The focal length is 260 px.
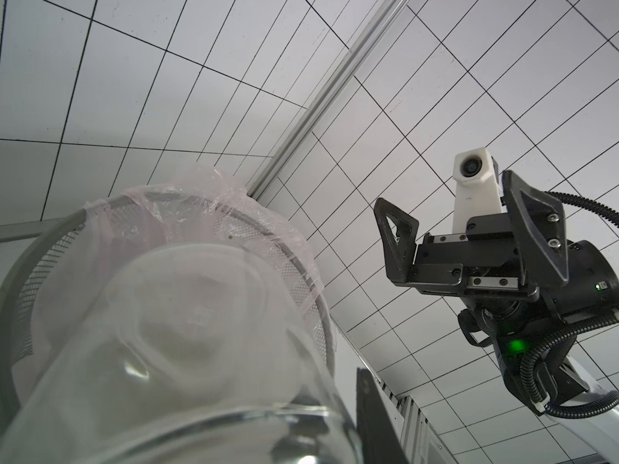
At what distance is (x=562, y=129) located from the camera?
44.0 centimetres

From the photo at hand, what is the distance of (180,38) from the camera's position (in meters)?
0.362

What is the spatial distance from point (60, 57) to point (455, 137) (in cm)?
62.0

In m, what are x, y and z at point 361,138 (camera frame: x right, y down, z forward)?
(0.133, -0.216, 0.634)

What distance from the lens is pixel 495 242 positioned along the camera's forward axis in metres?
0.220

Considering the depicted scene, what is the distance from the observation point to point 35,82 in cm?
31.3

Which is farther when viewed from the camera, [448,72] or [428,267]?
[448,72]

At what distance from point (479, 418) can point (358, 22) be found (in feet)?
2.990

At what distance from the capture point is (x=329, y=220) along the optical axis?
72.1 centimetres

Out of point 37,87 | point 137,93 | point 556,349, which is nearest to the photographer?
point 556,349

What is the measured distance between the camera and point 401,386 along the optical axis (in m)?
0.705

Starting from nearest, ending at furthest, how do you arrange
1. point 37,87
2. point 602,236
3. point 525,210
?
point 525,210 < point 37,87 < point 602,236

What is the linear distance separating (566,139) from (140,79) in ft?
2.307

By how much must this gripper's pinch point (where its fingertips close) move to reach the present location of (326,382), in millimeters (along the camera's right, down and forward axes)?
(1, 31, 55)

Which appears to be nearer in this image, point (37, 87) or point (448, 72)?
point (37, 87)

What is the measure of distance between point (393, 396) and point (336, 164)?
598 mm

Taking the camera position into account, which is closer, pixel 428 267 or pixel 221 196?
pixel 428 267

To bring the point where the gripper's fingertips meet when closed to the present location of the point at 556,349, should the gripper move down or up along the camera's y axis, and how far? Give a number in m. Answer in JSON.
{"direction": "down", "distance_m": 0.054}

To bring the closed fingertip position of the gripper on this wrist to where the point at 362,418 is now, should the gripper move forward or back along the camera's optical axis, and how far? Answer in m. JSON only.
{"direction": "back", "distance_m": 0.026}

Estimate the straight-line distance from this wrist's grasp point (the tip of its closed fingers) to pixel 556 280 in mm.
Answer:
169

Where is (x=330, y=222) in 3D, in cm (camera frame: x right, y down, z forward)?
(6.2, -2.3, 72.2)

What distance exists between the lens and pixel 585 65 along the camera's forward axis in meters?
0.412

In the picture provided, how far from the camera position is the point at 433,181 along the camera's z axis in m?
0.568

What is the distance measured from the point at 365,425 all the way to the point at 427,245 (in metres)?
0.233

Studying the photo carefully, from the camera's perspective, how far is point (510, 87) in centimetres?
47.1

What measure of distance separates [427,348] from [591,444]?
407mm

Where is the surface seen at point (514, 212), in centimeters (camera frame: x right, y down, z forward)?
(13.1, -1.2, 15.5)
